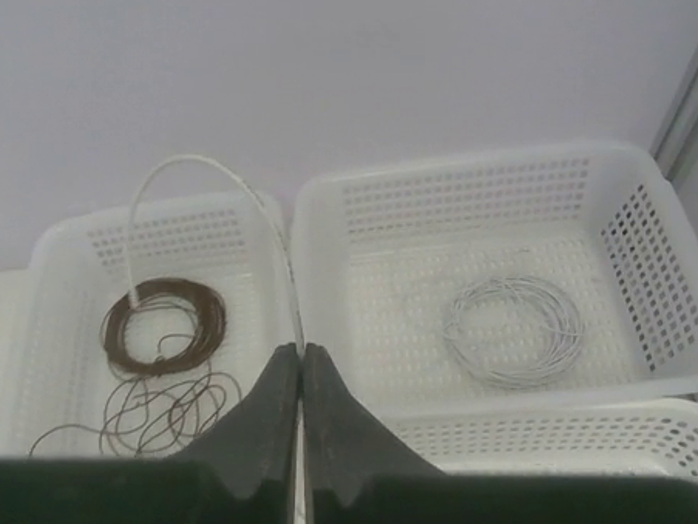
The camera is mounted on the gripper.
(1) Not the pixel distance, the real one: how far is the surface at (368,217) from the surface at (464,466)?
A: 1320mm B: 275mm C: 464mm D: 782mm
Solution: B
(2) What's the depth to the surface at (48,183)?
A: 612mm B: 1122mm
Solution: A
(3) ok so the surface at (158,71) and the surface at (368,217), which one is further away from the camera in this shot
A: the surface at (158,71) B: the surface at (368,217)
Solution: B
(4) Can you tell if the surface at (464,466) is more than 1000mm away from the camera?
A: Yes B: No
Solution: B
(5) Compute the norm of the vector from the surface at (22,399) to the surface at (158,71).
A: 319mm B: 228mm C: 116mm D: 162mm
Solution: A
